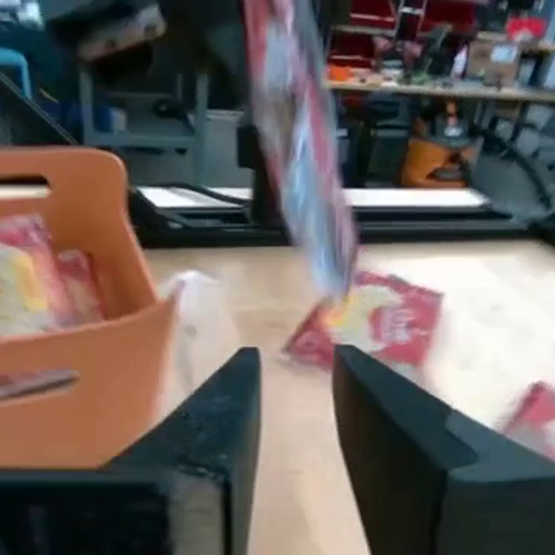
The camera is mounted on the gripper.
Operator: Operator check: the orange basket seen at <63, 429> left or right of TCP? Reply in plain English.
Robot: Measured against the claw, the orange basket seen at <63, 429> lies left.
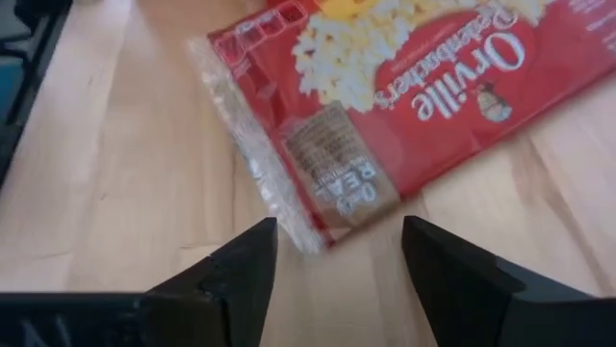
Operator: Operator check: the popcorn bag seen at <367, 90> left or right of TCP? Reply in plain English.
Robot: Measured against the claw, the popcorn bag seen at <367, 90> lies right.
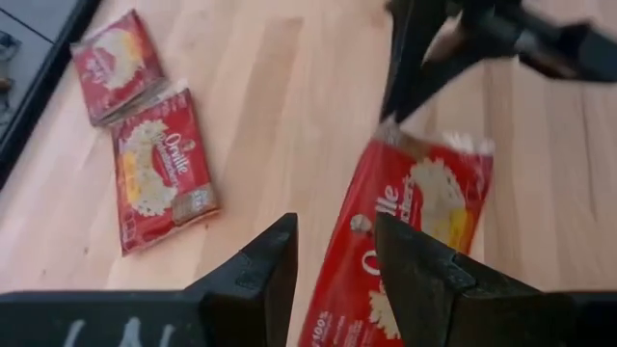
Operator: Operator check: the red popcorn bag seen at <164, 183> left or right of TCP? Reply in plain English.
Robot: Measured against the claw, the red popcorn bag seen at <164, 183> lies left.
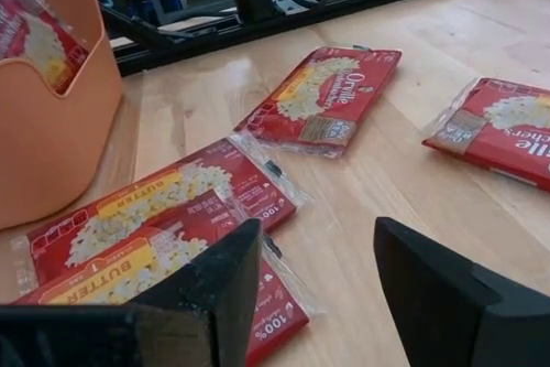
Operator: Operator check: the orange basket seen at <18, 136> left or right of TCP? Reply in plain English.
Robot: Measured against the claw, the orange basket seen at <18, 136> lies left.
